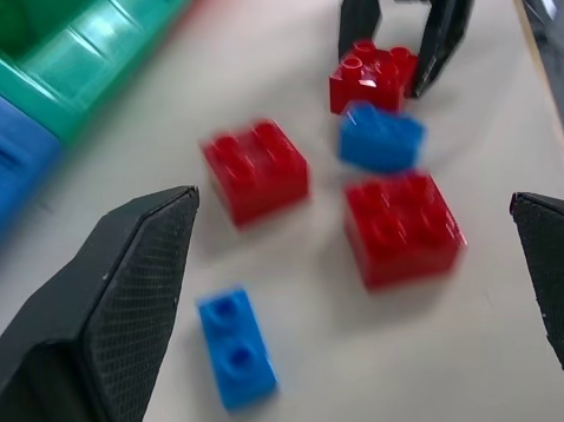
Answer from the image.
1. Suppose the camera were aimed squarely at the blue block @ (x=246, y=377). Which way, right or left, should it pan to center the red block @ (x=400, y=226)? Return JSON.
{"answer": "right"}
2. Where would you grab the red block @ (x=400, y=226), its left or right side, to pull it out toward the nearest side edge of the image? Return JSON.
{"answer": "right"}
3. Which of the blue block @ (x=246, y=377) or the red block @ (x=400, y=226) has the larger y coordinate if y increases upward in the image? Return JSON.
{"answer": "the red block"}
